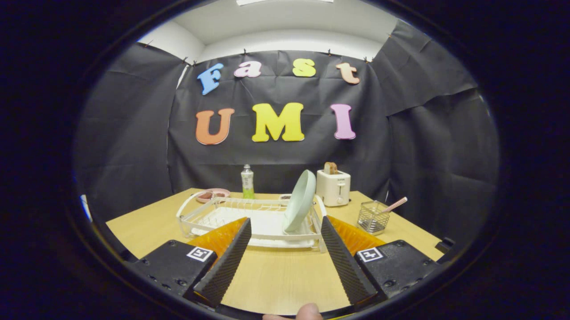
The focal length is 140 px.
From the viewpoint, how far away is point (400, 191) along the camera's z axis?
768 mm

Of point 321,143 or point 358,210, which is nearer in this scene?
point 358,210

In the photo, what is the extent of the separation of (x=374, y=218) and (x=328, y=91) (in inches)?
37.58

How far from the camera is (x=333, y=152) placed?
91.9 cm

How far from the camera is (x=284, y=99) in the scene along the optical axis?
0.87 m

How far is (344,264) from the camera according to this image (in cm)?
6.6

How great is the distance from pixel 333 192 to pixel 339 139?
48.5cm

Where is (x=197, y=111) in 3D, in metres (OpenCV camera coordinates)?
(-0.676, -0.444, 0.821)

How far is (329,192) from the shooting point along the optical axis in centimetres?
60.3

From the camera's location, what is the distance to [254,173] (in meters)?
0.89

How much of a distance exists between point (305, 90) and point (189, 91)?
0.93 metres

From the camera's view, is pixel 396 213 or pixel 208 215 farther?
pixel 396 213

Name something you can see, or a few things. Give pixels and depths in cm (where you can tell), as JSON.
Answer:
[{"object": "basket", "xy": [373, 217], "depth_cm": 33.6}, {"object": "table", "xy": [276, 275]}, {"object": "plate", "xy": [299, 201]}, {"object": "spoon", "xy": [395, 205], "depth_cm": 31.2}]

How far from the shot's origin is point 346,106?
905mm

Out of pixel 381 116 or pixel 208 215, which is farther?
pixel 381 116

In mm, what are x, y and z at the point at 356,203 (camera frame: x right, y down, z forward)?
(329, 221, 622)

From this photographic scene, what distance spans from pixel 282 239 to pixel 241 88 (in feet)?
3.40

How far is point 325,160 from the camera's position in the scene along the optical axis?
91.6 centimetres
